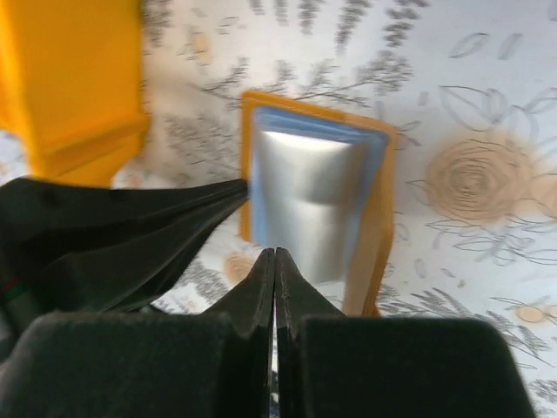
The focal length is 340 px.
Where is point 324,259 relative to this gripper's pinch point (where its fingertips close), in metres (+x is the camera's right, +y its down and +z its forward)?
(0.028, 0.008, 0.051)

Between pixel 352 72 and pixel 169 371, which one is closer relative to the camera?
pixel 169 371

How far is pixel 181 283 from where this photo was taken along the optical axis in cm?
31.5

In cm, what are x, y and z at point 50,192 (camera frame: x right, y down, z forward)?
(-8.2, -0.7, 12.2)

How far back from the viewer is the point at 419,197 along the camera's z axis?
167 millimetres

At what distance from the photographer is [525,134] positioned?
0.438 ft

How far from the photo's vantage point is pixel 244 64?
0.574ft

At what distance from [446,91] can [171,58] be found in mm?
147

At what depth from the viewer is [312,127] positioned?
0.17m

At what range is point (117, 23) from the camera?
17.6 centimetres

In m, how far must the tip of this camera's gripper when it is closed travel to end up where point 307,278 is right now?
0.07

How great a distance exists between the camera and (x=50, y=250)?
0.392 feet

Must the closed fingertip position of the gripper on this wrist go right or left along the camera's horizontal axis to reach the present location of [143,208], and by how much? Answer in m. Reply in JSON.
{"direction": "left", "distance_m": 0.060}

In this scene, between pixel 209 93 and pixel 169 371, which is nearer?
pixel 169 371

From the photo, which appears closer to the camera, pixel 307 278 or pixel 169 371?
pixel 169 371

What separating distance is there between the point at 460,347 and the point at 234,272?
0.24 m

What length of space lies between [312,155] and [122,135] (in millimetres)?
124

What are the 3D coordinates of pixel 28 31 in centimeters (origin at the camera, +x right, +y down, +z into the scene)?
(-10.1, -7.3, 13.6)

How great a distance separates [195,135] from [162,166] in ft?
0.15

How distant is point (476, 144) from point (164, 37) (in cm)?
17.0

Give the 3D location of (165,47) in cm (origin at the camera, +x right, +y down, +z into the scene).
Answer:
(-6.4, -9.4, 19.3)

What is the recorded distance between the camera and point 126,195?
0.504ft

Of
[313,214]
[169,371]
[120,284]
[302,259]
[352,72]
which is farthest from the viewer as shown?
[302,259]

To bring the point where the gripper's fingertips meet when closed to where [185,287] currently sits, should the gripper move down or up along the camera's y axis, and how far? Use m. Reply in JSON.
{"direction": "down", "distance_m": 0.050}

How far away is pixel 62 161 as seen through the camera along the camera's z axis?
179mm

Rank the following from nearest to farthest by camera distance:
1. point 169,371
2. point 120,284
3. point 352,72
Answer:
point 169,371, point 120,284, point 352,72

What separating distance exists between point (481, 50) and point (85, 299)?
16.6 centimetres
